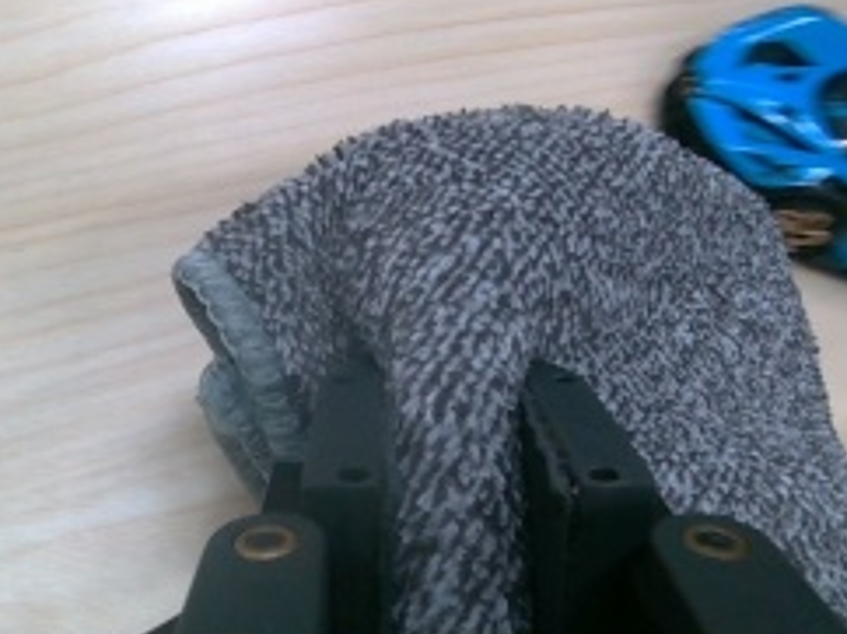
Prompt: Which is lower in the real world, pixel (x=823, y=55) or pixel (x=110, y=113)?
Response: Pixel (x=110, y=113)

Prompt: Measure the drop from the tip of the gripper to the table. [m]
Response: About 0.037 metres

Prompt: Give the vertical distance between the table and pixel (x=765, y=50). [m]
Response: About 0.020 metres

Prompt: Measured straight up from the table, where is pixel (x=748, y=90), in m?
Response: About 0.020 metres

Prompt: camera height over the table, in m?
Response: About 0.139 metres

